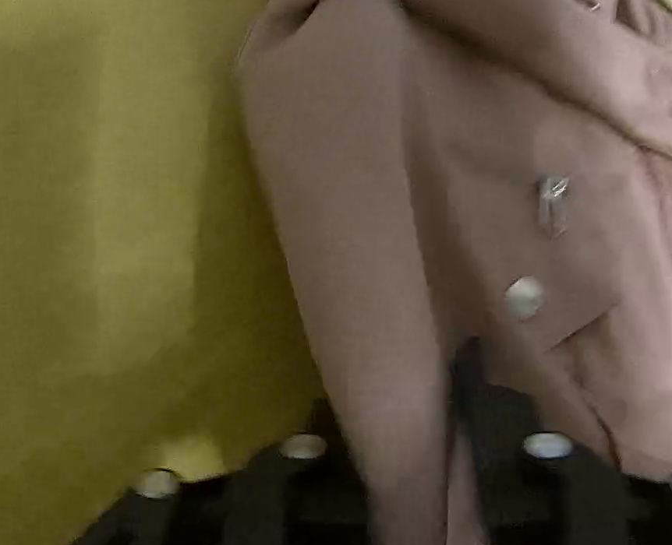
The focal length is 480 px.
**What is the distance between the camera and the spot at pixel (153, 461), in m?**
0.11

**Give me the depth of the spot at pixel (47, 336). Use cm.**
11

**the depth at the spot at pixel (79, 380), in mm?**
109

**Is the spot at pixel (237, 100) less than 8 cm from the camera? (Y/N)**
N

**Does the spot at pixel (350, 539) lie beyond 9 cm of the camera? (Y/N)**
N

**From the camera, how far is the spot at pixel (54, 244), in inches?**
5

